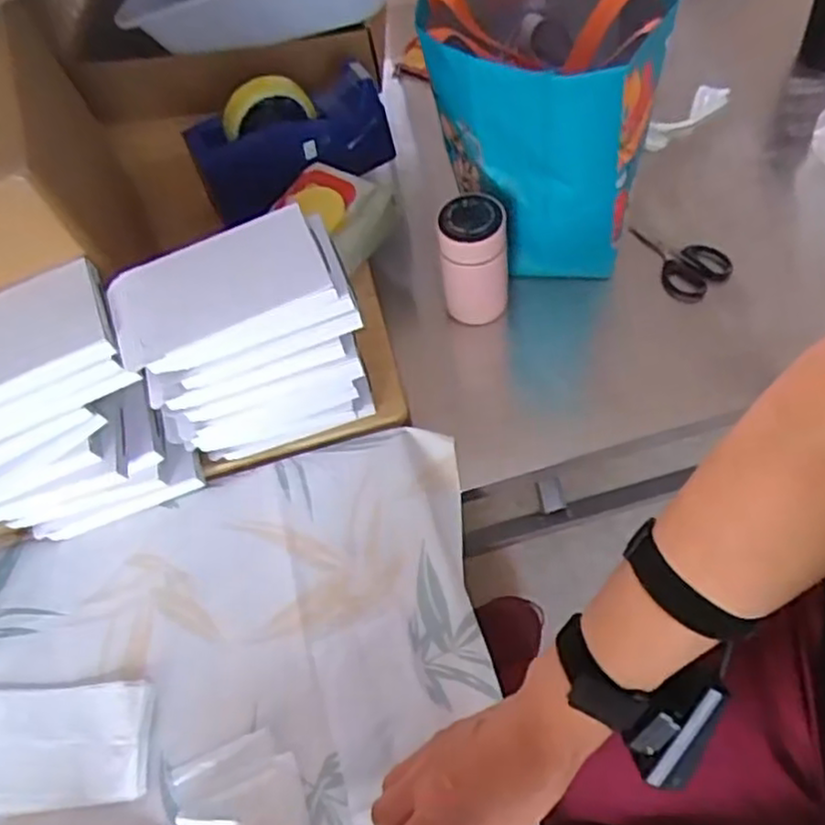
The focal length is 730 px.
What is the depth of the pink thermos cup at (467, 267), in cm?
71.4
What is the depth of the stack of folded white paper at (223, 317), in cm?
59.4
